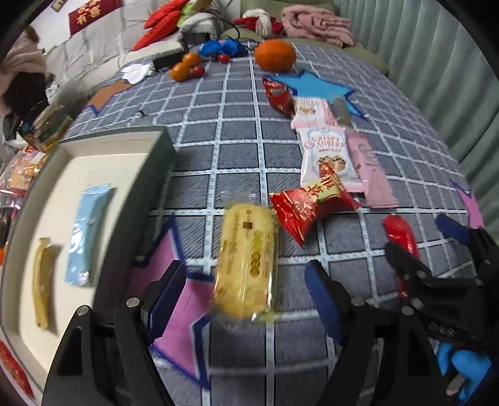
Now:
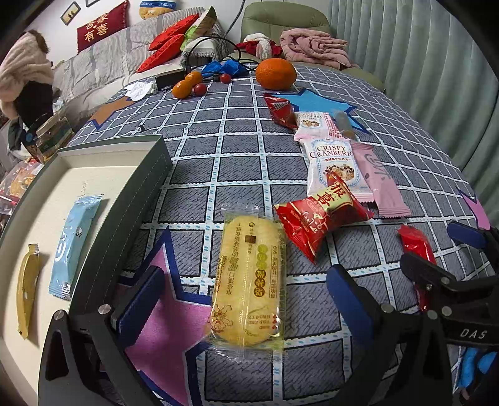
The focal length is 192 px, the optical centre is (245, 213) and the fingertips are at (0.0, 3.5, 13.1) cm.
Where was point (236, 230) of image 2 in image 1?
[234, 217]
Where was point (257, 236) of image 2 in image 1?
[253, 222]
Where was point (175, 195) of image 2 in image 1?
[178, 183]
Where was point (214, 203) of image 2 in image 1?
[214, 190]
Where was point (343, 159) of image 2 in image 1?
[336, 150]
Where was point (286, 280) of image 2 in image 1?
[278, 261]
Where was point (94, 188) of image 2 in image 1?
[100, 178]
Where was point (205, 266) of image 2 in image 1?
[207, 249]
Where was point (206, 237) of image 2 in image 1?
[208, 222]
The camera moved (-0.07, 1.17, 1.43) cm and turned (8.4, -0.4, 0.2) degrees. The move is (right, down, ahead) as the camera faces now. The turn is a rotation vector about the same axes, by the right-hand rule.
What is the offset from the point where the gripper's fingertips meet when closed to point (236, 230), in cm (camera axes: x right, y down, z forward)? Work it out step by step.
In image 1: (234, 217)
Lens distortion: small
Without the rotation = (234, 217) rotated by (-8.4, 0.4, -0.2) degrees = (235, 245)
Shift in y = 245 - 230 = 15 px
Pixels from centre = 245 - 213 = 32 px
Depth = (focal length · move down - pixels from centre · move ahead) / shift = (192 · 1.17 - 32 · 1.43) / 15 = (224.64 - 45.76) / 15 = 178.88 / 15 = 11.9 cm
Right of the camera = (x - centre x) · depth / focal length = (236 - 245) · 11.9 / 192 = -0.6 cm
Down from the camera = (y - centre y) · depth / focal length = (230 - 213) · 11.9 / 192 = 1.1 cm
Offset = (right, down, depth) - fingertips = (-0.6, 1.1, 11.9) - (0.0, 3.5, 13.1) = (-0.6, -2.4, -1.2) cm
Would closing now pinch that exact spot? no
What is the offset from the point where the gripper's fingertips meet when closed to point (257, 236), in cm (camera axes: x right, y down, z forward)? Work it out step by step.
In image 1: (253, 222)
Lens distortion: small
Without the rotation = (253, 222) rotated by (-8.4, 0.4, -0.2) degrees = (255, 251)
Shift in y = 251 - 236 = 15 px
Pixels from centre = 251 - 213 = 38 px
Depth = (focal length · move down - pixels from centre · move ahead) / shift = (192 · 1.17 - 38 · 1.43) / 15 = (224.64 - 54.34) / 15 = 170.3 / 15 = 11.4 cm
Right of the camera = (x - centre x) · depth / focal length = (257 - 245) · 11.4 / 192 = 0.7 cm
Down from the camera = (y - centre y) · depth / focal length = (236 - 213) · 11.4 / 192 = 1.4 cm
Offset = (right, down, depth) - fingertips = (0.7, 1.4, 11.4) - (0.0, 3.5, 13.1) = (0.7, -2.1, -1.7) cm
Would closing now pinch that exact spot? no
